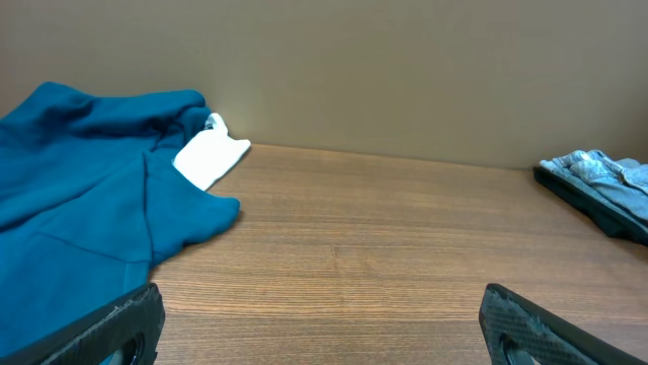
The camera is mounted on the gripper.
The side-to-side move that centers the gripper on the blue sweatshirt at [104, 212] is 22 centimeters left.
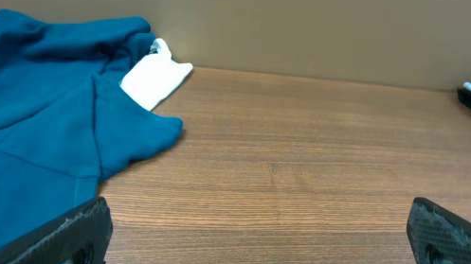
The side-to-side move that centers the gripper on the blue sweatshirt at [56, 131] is 22 centimeters left.
